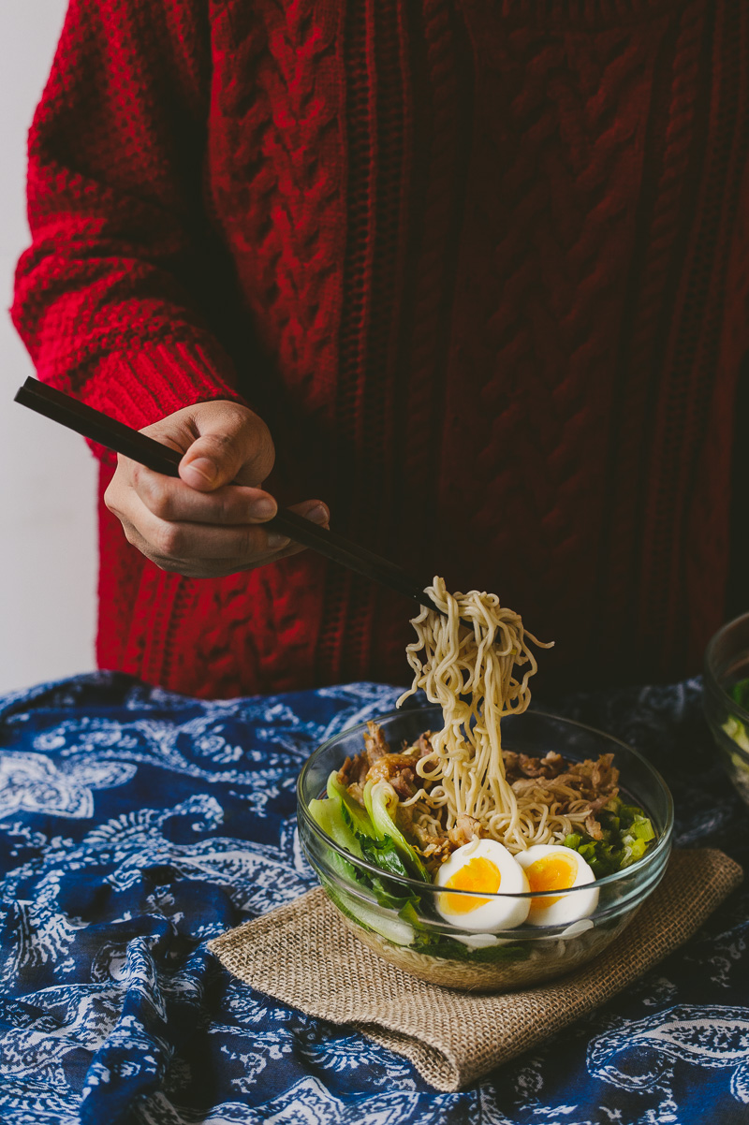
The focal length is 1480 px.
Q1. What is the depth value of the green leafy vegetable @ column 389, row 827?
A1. About 28.2 inches.

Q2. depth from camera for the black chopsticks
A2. About 26.9 inches.

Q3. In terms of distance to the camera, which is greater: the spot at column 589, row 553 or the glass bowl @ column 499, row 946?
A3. The spot at column 589, row 553.

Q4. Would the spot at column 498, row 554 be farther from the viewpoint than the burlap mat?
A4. Yep.

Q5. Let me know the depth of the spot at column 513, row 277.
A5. About 34.0 inches.

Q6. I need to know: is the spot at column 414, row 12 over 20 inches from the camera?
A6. Yep.

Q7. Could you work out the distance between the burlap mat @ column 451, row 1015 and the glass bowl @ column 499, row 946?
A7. About 1.5 inches.

